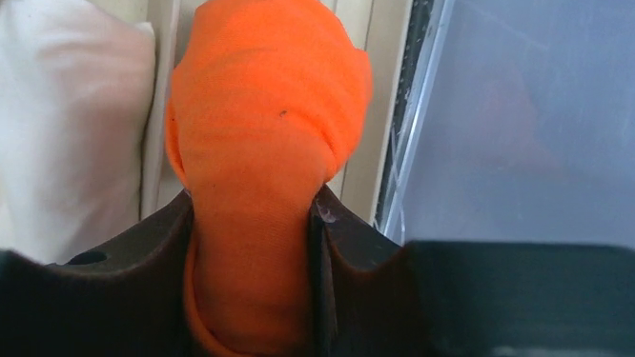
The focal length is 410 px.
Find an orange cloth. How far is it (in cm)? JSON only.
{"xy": [270, 81], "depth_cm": 12.0}
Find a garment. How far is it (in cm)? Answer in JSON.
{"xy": [49, 186], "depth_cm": 13.9}
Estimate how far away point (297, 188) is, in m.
0.113
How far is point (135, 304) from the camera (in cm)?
6.2
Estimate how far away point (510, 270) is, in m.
0.033
